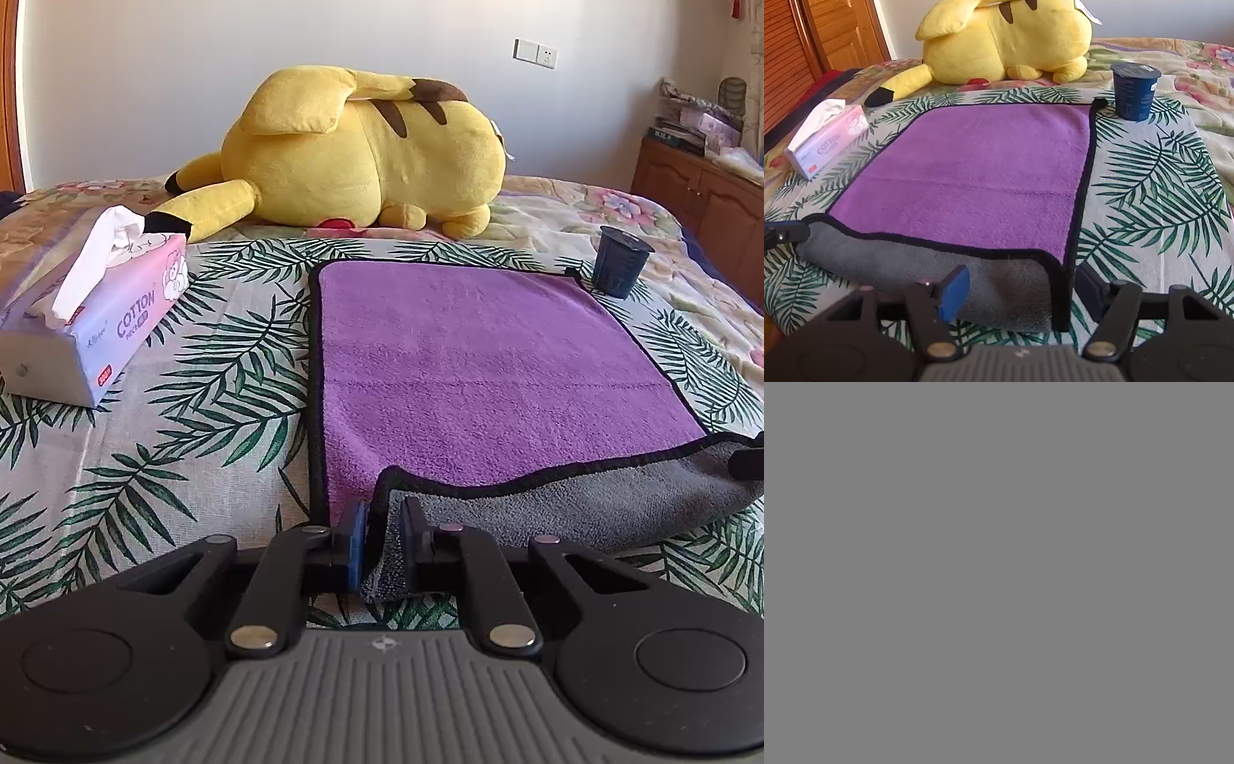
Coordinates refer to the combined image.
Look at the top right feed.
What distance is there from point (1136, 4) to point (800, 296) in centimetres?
160.8

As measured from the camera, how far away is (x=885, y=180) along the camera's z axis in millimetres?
306

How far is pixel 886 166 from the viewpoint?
32.7cm

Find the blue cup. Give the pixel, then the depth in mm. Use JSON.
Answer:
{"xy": [1134, 90], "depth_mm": 285}

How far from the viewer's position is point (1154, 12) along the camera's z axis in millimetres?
1004

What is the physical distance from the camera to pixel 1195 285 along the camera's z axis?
146 millimetres

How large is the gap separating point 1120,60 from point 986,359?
0.660 m

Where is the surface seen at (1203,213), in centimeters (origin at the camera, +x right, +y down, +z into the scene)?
(17.9, 1.7, 18.9)

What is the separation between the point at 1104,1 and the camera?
3.535ft

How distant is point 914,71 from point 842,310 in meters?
0.572

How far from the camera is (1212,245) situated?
16.4 centimetres

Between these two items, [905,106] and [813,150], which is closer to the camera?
[813,150]

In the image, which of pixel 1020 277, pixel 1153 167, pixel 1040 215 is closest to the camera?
pixel 1020 277

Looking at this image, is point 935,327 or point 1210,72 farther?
point 1210,72

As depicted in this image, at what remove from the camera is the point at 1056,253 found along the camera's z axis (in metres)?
0.190

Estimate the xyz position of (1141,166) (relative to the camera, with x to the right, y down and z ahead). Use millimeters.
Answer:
(143, -27, 247)

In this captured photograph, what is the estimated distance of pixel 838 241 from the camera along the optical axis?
0.226 meters

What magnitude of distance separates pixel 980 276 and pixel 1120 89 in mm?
276
